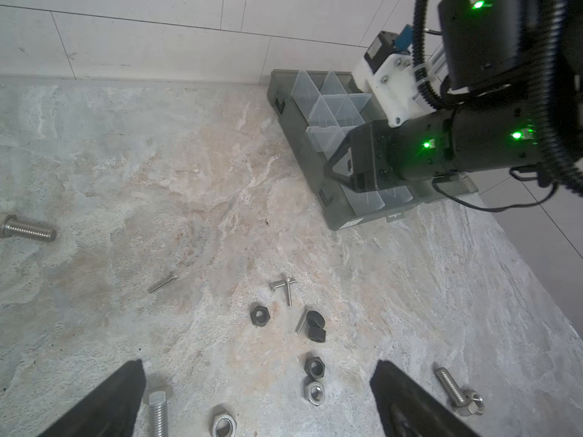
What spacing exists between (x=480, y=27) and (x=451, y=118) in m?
0.061

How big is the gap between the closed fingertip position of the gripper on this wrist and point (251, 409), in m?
0.202

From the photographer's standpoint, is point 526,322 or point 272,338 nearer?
point 272,338

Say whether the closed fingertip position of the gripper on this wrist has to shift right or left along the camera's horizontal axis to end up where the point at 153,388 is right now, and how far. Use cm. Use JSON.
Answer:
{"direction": "left", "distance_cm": 12.1}

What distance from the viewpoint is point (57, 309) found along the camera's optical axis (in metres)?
0.211

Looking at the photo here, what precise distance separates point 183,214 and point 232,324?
14.4 cm

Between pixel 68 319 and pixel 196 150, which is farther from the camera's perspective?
pixel 196 150

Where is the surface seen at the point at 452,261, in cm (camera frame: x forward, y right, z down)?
(46.3, 27.4, 7.2)

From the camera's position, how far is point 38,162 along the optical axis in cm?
26.2

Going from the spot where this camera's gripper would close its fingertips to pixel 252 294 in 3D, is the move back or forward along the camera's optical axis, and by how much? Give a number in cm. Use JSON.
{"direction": "forward", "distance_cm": 20.5}

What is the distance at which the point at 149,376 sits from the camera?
219mm

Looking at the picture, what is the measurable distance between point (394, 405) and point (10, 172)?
1.334 ft

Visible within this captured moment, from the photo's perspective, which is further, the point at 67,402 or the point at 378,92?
the point at 378,92

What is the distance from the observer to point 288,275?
327 mm

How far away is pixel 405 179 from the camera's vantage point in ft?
0.948

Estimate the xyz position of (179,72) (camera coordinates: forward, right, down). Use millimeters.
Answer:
(415, -196, -236)

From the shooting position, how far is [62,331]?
205 mm

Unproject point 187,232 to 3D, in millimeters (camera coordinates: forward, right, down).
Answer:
(297, -133, 17)

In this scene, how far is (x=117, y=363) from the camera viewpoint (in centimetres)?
21.3

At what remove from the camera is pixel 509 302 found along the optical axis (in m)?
0.472

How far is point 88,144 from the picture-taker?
29.7 cm

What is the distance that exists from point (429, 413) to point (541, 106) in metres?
0.185

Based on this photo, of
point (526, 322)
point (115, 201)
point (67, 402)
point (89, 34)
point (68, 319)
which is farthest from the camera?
point (526, 322)

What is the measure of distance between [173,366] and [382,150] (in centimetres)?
30.7

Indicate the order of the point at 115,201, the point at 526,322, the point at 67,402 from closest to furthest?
the point at 67,402
the point at 115,201
the point at 526,322

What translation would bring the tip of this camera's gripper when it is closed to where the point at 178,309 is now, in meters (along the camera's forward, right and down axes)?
(0.164, -0.113, 0.039)

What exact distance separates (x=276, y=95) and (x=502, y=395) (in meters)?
0.550
